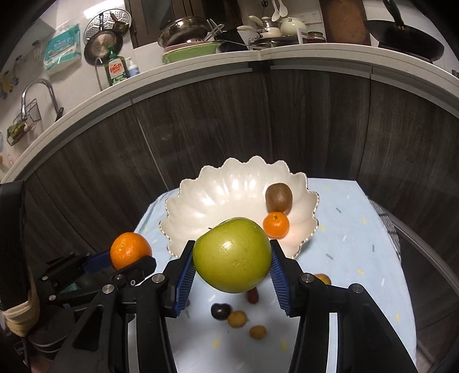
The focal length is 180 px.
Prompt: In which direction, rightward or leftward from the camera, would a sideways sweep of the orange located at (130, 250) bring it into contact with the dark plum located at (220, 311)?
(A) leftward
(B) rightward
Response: B

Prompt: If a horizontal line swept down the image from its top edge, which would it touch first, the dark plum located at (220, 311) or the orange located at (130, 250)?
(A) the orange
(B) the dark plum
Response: A

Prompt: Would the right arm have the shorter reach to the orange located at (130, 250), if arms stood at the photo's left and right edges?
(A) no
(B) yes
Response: A

